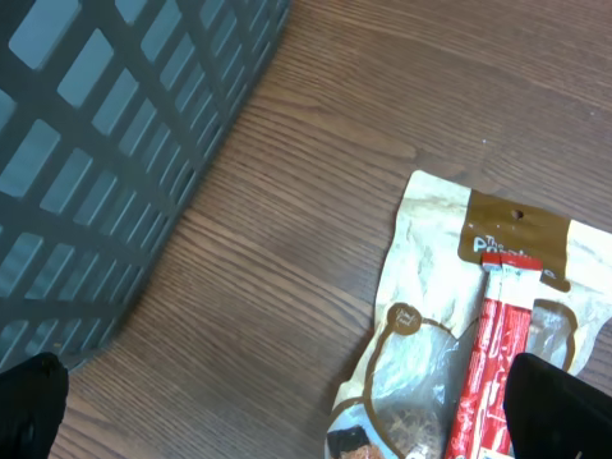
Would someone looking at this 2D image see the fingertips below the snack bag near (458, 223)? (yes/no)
yes
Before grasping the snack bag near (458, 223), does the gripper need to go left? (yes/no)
no
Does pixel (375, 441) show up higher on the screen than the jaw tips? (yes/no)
no
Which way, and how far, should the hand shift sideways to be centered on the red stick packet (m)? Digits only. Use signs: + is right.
+0.114
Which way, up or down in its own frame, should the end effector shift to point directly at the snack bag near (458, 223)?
down
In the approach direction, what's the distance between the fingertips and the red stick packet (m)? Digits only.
0.088
